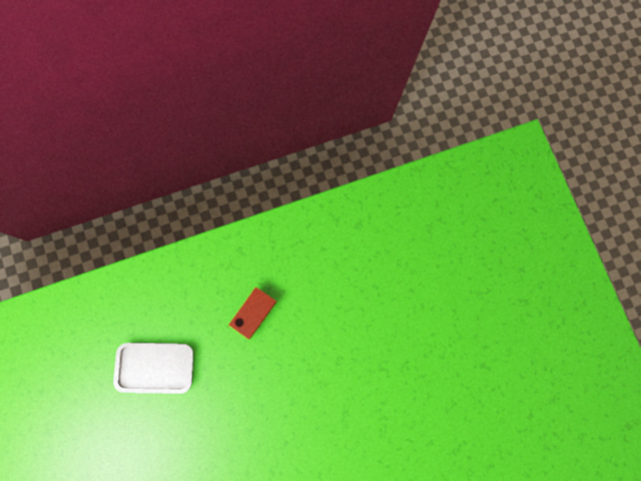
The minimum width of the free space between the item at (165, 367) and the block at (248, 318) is 6.7 cm.
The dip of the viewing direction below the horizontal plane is 80°.
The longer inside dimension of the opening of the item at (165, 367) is 10.6 cm.
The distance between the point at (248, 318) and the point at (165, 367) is 15.1 cm.
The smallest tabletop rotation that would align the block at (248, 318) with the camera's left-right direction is 55°.
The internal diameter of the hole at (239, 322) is 1.4 cm.
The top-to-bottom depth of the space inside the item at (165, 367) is 1.4 cm.
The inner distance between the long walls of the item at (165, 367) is 6.2 cm.
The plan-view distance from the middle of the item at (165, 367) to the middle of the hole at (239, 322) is 14.6 cm.
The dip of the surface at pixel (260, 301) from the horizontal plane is 0°.
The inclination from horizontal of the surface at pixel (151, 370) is 0°.
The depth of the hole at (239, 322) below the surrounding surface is 1.9 cm.
